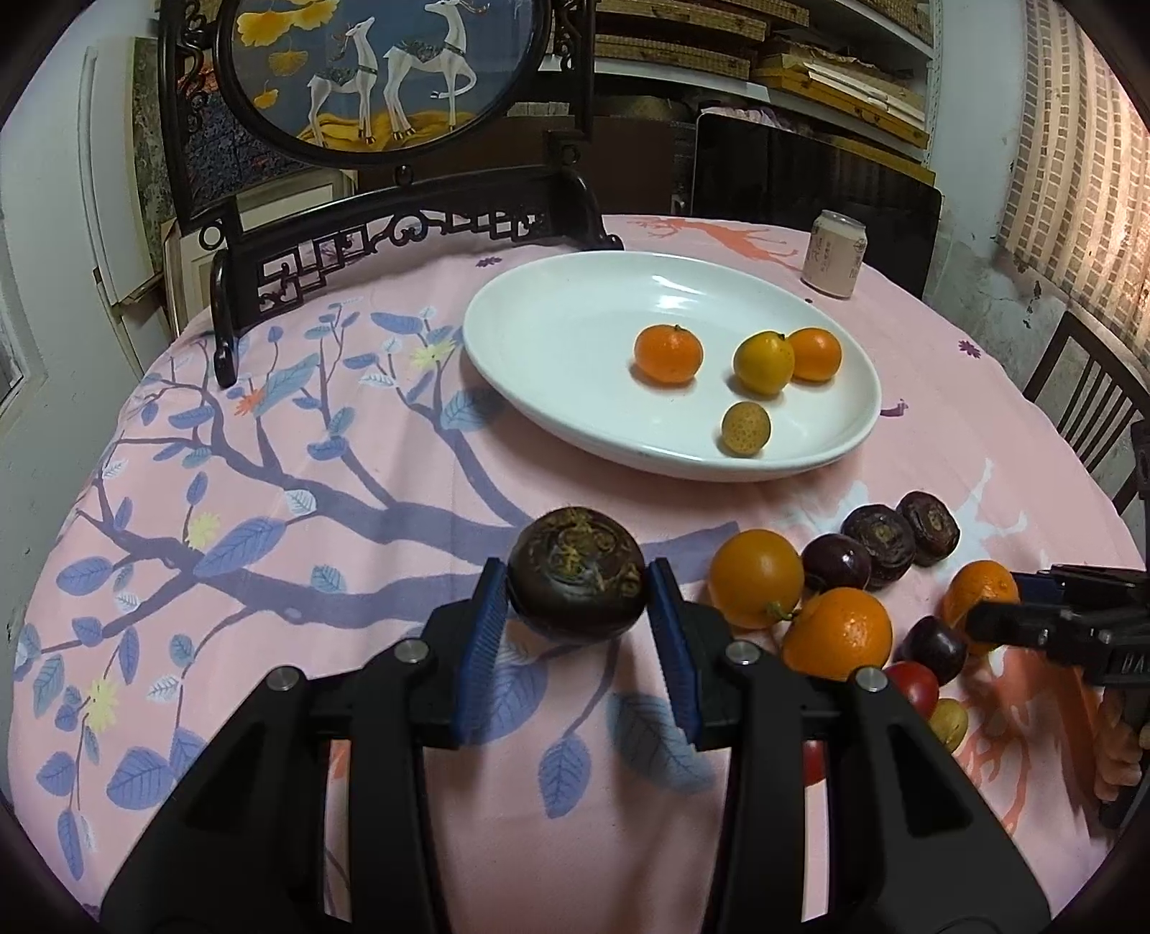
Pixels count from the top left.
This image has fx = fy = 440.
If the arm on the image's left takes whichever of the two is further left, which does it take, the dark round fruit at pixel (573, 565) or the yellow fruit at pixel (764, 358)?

The dark round fruit

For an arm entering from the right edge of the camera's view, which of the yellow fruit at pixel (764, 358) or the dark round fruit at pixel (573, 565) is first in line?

The yellow fruit

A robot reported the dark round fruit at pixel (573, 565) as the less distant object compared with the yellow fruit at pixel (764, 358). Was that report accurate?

Yes

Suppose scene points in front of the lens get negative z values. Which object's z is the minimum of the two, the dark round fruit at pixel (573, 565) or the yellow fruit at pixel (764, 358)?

The yellow fruit

